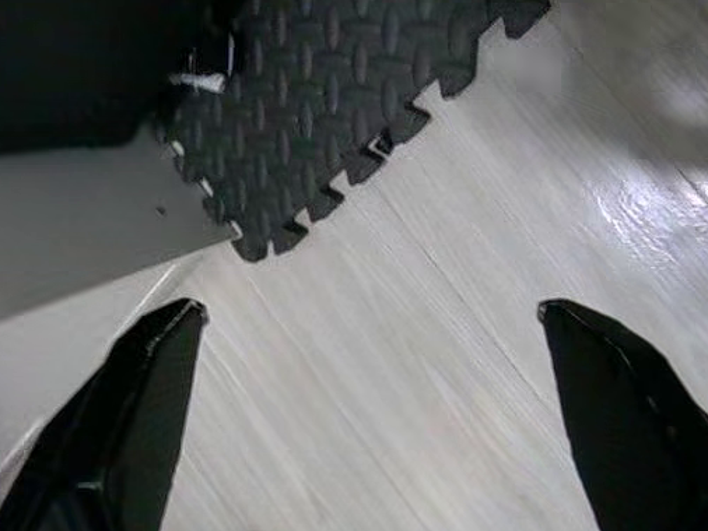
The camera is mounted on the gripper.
Question: Could you tell me how far apart the pale wood-look floor located at (449,376) and the black interlocking foam mat located at (339,67) really are?
Answer: It comes to 12.1 inches.

Question: Could you tell me how far apart the point at (287,116) and the point at (561,274) really are?
Answer: It comes to 11.2 inches.

Question: Could you tell me how far apart the point at (318,37) and the point at (130,417) really are?
Answer: It comes to 18.5 inches.

Question: Could you tell me how far apart the point at (468,333) and the point at (582,27) really are?
Answer: It comes to 10.9 inches.

Question: the depth at the pale wood-look floor located at (449,376)?
Answer: About 22.1 inches from the camera.

Question: For this image, determine the depth of the black interlocking foam mat located at (339,67).
Answer: It's roughly 19.4 inches from the lens.

Question: Looking at this photo, what's the depth of the point at (265,186)?
Answer: Looks like 22.6 inches.

Question: The point at (582,27) or the point at (468,333), which one's closer?
Answer: The point at (582,27) is nearer.

